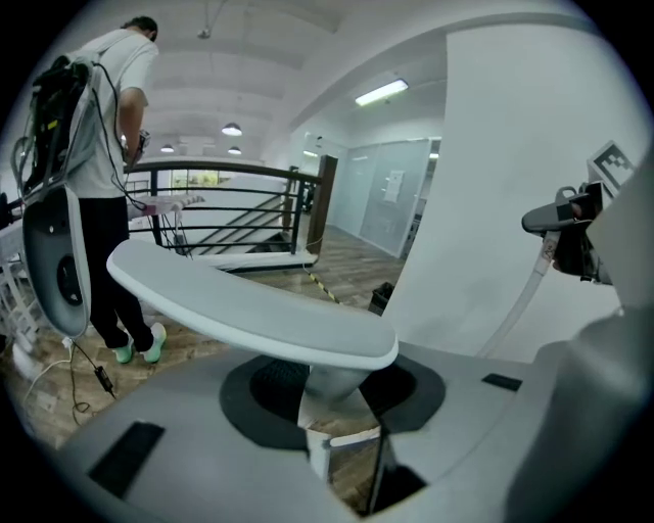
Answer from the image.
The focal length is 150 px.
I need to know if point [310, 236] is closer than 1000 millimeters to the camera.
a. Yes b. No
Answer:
b
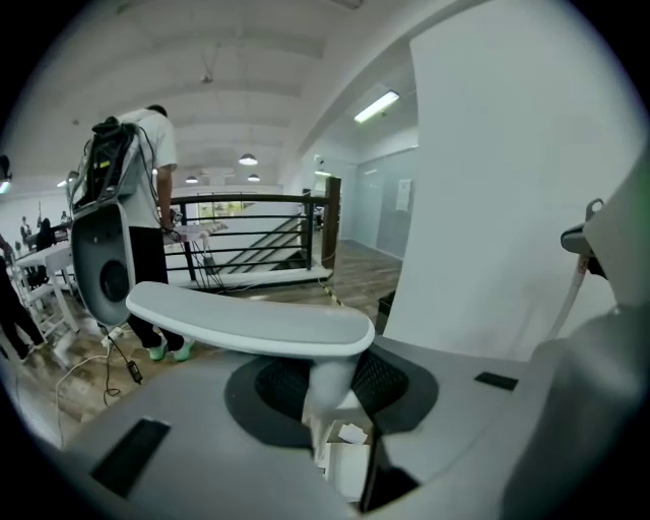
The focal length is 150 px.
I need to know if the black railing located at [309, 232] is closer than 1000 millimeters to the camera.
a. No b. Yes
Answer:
a
